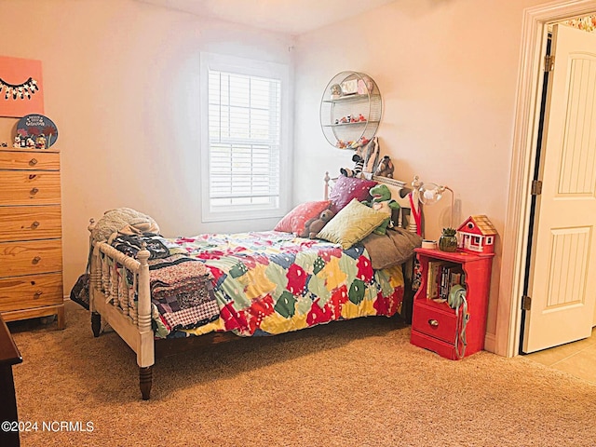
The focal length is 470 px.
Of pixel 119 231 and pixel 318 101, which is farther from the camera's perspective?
pixel 318 101

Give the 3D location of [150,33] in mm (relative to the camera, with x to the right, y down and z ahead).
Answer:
(-1260, -1626, 4020)

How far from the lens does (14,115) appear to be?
11.5 feet

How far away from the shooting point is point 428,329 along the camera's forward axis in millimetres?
3133

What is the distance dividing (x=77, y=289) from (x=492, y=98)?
320 centimetres

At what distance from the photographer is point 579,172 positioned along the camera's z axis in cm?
316

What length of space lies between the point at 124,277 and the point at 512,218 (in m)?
2.38

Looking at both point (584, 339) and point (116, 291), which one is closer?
point (116, 291)

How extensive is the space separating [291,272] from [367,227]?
732mm

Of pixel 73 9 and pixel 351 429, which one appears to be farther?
pixel 73 9

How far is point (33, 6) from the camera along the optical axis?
352 centimetres

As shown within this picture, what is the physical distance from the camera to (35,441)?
2.02 m

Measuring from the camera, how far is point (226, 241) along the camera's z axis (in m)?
3.53

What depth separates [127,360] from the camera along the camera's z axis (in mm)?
2840

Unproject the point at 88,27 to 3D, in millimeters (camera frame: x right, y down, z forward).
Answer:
(-1668, -1557, 3740)

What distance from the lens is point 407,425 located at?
222 cm

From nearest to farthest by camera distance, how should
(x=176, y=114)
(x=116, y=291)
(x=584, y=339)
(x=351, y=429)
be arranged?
(x=351, y=429), (x=116, y=291), (x=584, y=339), (x=176, y=114)

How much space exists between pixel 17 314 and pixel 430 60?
11.2 ft

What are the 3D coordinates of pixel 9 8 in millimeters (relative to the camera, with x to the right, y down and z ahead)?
(-2102, -1565, 3434)

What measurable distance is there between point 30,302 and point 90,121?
151cm

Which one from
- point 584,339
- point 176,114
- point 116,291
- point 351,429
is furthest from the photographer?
point 176,114

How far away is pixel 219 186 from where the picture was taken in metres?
4.59

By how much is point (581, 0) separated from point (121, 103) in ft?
11.0
